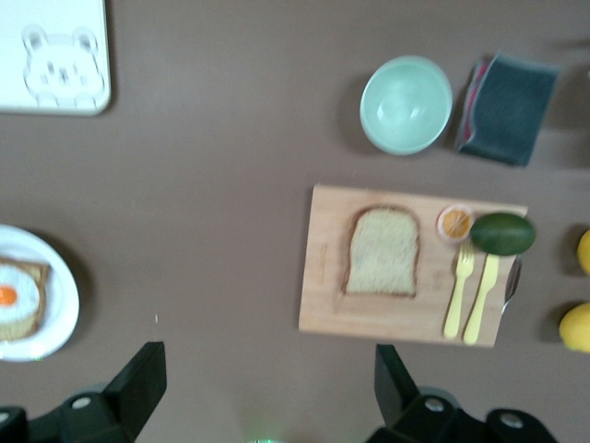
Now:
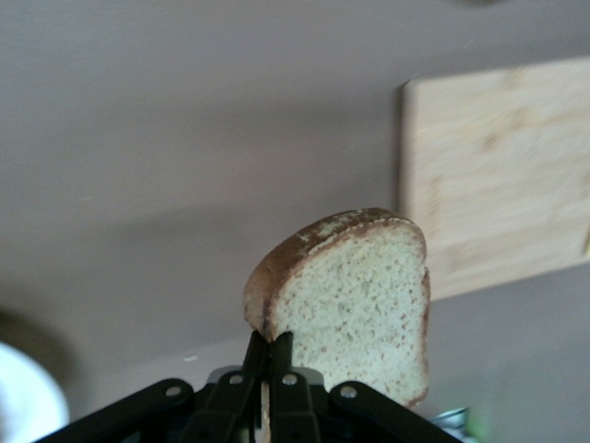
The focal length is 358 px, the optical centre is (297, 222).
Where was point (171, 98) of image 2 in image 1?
[186, 166]
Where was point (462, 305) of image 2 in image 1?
[345, 346]
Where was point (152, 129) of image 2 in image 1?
[174, 178]
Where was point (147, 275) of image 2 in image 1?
[148, 255]
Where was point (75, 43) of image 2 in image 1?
[152, 134]
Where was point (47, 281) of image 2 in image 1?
[98, 242]
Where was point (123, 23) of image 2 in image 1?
[175, 129]
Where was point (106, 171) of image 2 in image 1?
[146, 193]
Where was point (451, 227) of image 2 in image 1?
[333, 280]
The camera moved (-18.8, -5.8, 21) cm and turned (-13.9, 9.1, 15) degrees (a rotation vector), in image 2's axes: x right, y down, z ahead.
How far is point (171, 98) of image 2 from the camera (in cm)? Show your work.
Same point in image 1: (186, 166)
Lens distortion: small
Without the rotation = (186, 166) rotated by (13.9, -9.1, -15) degrees = (86, 109)
Shift in x = 86 - 171 = -85 px
Pixels from centre = 86 - 297 = -211 px
Depth = (focal length * move right - pixels from centre * move ahead) / shift = (358 * (-18.8) - (-211) * 21) / (-85) = (-6730.4 - (-4431)) / (-85) = -2299.4 / (-85) = 27.1 cm
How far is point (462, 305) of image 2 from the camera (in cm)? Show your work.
Same point in image 1: (345, 346)
Lens distortion: small
Without the rotation = (345, 346) rotated by (13.9, -9.1, -15) degrees = (305, 246)
Shift in x = 305 - 462 = -157 px
Pixels from centre = 305 - 297 = 8 px
Depth = (focal length * move right - pixels from centre * move ahead) / shift = (358 * (-18.8) - 8 * 21) / (-157) = (-6730.4 - 168) / (-157) = -6898.4 / (-157) = 43.9 cm
